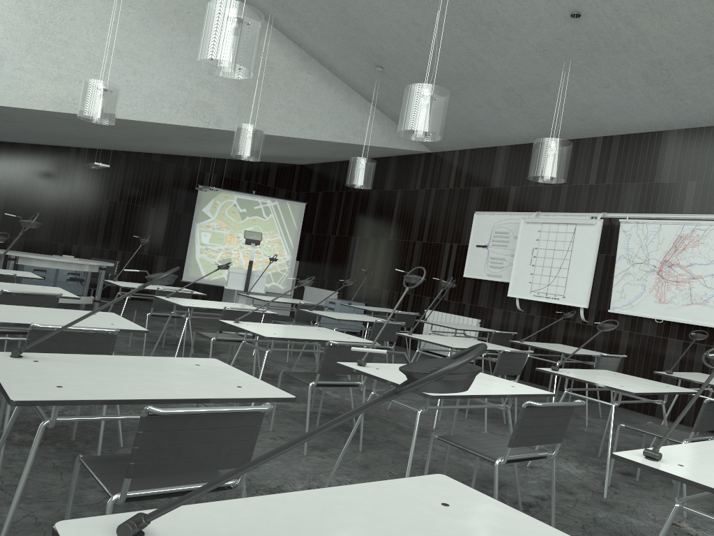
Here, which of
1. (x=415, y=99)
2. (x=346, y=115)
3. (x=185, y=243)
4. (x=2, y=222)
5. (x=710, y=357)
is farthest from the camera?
(x=185, y=243)

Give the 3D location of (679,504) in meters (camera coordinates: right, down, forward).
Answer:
(1.03, 0.76, 1.97)

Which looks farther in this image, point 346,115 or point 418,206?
point 418,206

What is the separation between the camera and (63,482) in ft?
9.14

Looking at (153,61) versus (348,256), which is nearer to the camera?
(153,61)

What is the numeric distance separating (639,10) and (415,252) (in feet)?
17.2

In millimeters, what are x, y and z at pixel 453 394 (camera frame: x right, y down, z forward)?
(420, 551, 2691)

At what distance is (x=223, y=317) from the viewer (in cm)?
501

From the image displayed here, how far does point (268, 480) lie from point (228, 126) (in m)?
5.80

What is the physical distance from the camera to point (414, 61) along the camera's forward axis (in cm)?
785

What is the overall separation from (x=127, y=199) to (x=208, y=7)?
8158 mm

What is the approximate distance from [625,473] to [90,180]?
972 cm

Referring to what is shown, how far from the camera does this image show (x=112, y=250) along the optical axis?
11177 mm

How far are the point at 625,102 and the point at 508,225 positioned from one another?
2319 mm

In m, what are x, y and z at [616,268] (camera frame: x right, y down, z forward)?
(3.05, 0.00, 7.28)

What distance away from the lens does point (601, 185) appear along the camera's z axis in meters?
7.72

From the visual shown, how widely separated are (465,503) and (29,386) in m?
1.29

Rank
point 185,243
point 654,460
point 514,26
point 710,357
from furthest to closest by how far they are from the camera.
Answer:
point 185,243 > point 514,26 > point 710,357 > point 654,460

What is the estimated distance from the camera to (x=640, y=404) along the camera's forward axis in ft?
22.9

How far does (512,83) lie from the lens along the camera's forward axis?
7.48 meters

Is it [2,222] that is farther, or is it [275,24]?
[2,222]

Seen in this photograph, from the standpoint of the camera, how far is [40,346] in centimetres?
277

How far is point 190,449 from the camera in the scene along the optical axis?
5.76ft
